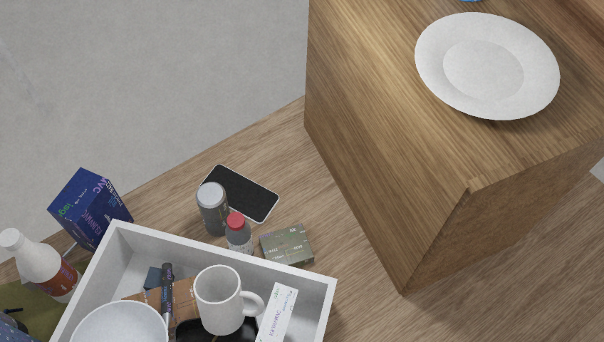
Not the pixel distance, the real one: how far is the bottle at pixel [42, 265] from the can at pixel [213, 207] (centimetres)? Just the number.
28.0
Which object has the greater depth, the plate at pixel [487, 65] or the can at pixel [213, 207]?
can
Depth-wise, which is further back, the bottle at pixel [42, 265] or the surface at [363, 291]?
surface at [363, 291]
